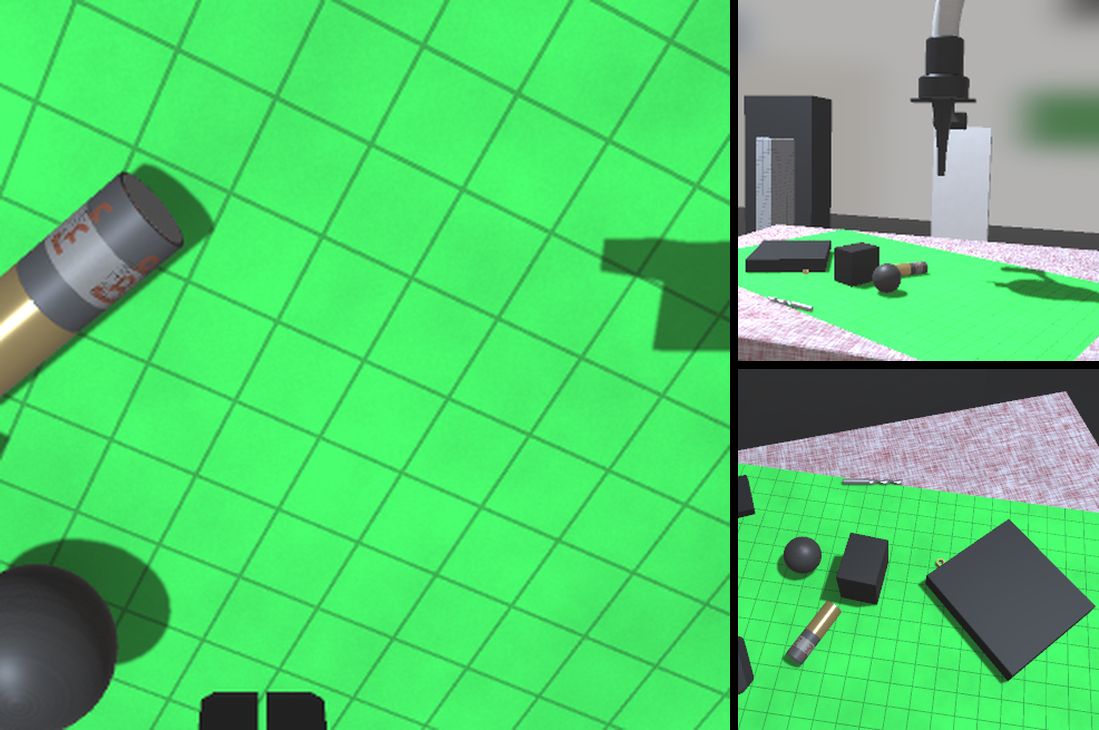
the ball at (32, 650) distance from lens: 10.0 in
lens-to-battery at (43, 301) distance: 9.4 in
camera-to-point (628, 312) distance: 10.8 in
